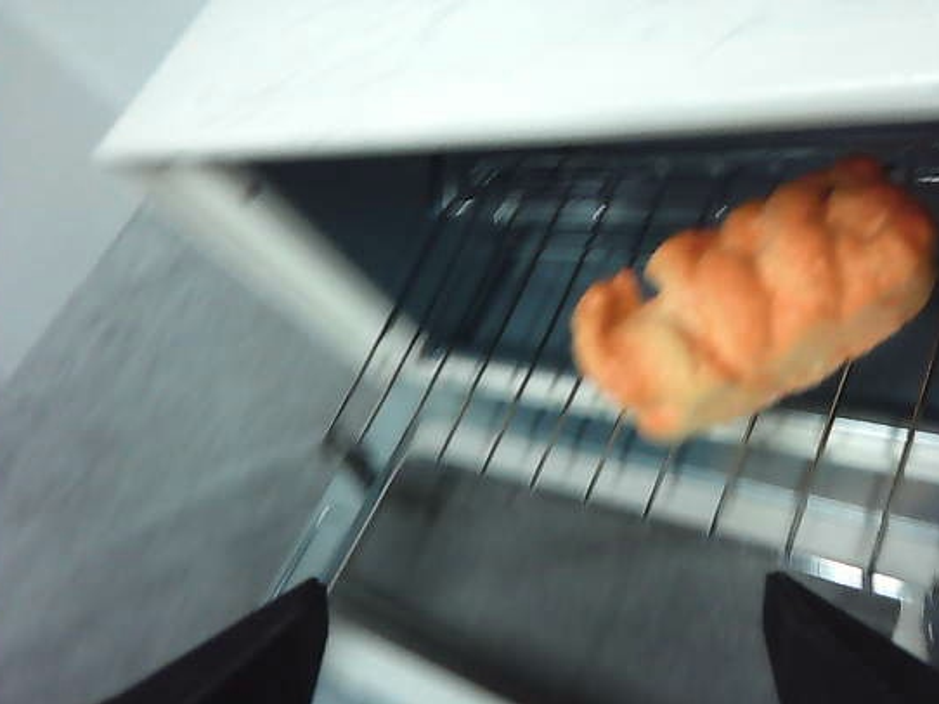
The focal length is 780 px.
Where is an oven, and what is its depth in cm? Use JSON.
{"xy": [543, 573], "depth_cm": 34.4}
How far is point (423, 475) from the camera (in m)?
0.405
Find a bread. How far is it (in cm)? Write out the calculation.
Pixel: (813, 269)
Edges: (593, 379), (932, 223)
Apparent size = sqrt((932 - 593)^2 + (379 - 223)^2) = 373 px
True size ≈ 10.1 cm
Depth = focal length * true size / apparent size = 780 * 10.1 / 373 = 21.1 cm
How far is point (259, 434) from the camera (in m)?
0.486
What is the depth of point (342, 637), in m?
0.376
